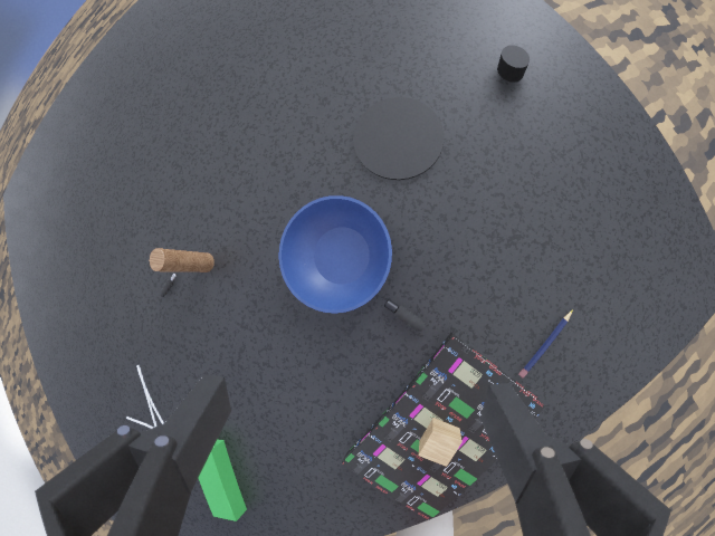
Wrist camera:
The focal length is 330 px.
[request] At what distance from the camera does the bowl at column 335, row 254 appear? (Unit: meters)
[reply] approximately 0.349 m
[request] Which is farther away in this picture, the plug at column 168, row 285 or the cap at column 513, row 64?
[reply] the plug
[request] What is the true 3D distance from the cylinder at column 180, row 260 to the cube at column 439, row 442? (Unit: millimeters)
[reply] approximately 319 mm
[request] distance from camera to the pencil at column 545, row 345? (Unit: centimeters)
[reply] approximately 29.8 cm
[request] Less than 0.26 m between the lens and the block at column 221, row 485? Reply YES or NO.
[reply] NO
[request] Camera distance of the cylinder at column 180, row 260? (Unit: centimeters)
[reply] approximately 32.4 cm
